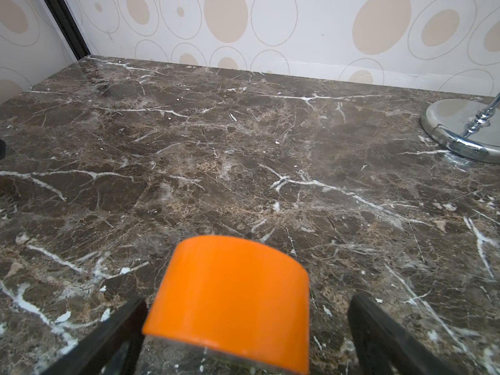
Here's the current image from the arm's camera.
### How far must the end effector move forward until its tips are level with the chrome hook stand at (475, 133)?
about 268 mm

### Relative to where the hand is now, is the chrome hook stand at (475, 133) left or right?
right

### Using the camera on the wrist, should the hand be nudged up or down to point right at the chrome hook stand at (475, 133)?
up

